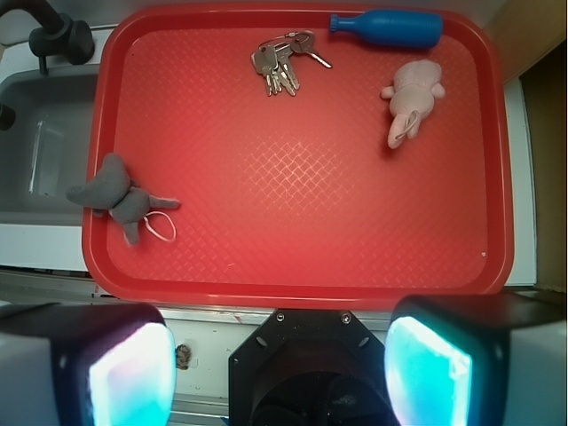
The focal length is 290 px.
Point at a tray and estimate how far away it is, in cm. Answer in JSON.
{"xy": [293, 276], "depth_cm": 27.8}
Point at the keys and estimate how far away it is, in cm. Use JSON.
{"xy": [280, 63], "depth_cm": 29.4}
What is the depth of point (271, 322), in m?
0.267
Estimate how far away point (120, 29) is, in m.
0.297
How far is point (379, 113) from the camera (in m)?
0.290
